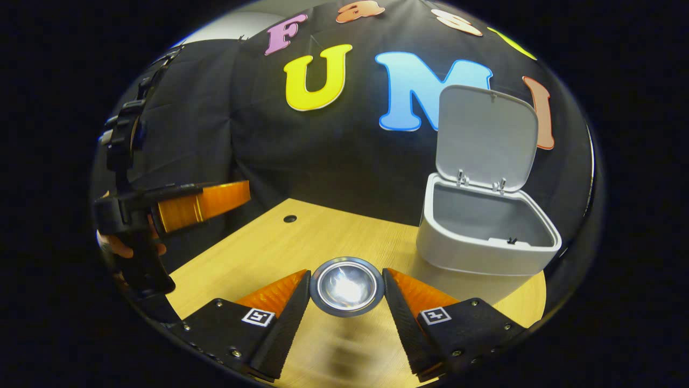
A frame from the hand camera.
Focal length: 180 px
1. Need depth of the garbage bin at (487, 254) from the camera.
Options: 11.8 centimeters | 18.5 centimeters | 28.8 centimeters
11.8 centimeters
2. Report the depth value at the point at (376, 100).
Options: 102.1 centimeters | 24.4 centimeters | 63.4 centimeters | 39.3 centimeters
39.3 centimeters
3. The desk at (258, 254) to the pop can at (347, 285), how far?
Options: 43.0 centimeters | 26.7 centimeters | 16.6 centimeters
43.0 centimeters
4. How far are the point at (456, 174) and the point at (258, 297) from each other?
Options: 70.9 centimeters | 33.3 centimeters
33.3 centimeters
